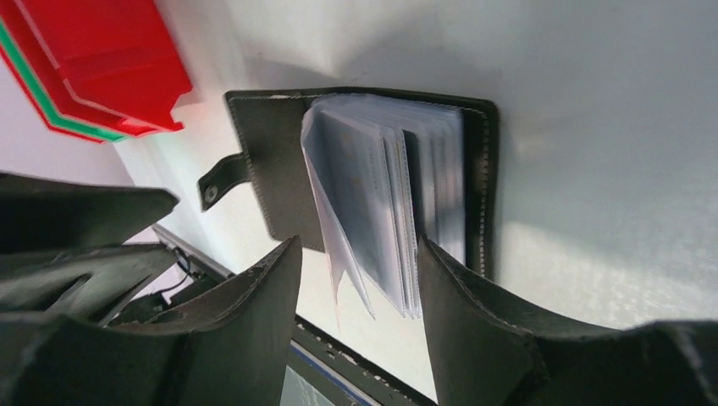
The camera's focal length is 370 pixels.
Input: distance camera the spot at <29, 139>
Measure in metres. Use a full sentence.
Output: The range from the camera to the spot at <29, 139> is 0.600 metres.
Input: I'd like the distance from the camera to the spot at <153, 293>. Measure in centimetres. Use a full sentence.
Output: The spot at <153, 293> lies at roughly 51.6 centimetres from the camera.
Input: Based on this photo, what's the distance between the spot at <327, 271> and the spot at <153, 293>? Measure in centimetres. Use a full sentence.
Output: distance from the spot at <327, 271> to the spot at <153, 293> is roughly 36.7 centimetres
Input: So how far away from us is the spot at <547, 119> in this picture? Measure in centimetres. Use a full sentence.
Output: The distance from the camera to the spot at <547, 119> is 11.6 centimetres.
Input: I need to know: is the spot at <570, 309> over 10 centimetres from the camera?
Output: yes
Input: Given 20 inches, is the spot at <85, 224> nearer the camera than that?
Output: yes
